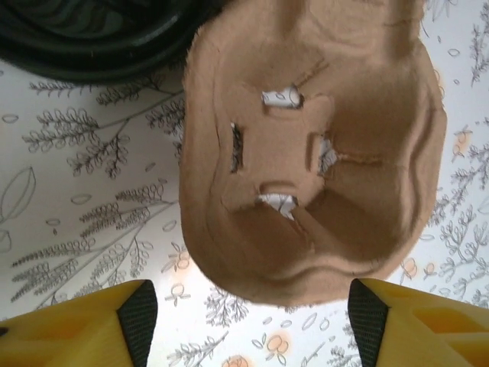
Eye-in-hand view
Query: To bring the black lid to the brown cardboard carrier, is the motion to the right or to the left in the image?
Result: Right.
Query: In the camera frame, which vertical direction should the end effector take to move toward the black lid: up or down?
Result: Up.
